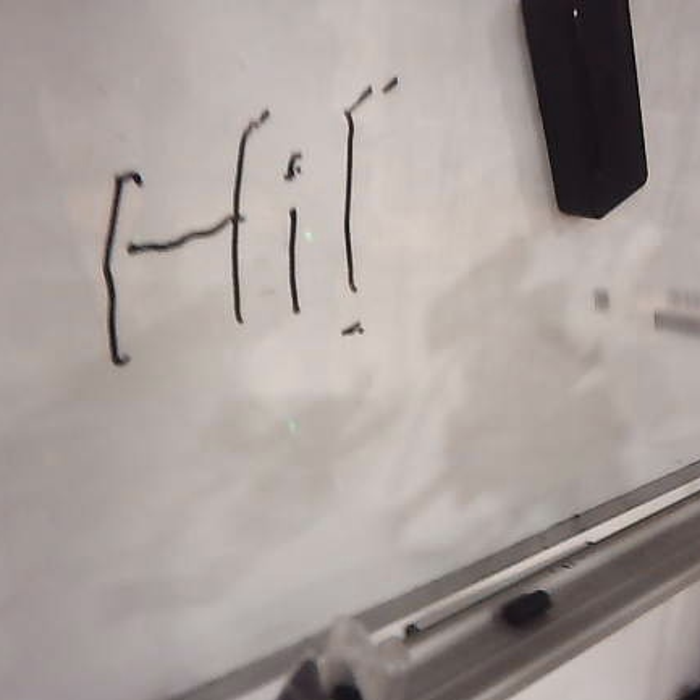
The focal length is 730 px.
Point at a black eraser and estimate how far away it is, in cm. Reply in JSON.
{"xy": [581, 41], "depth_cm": 36.0}
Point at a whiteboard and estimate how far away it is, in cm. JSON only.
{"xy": [96, 534], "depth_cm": 31.8}
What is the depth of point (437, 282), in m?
0.393
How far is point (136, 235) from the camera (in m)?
0.286
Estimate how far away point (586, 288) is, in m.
0.475
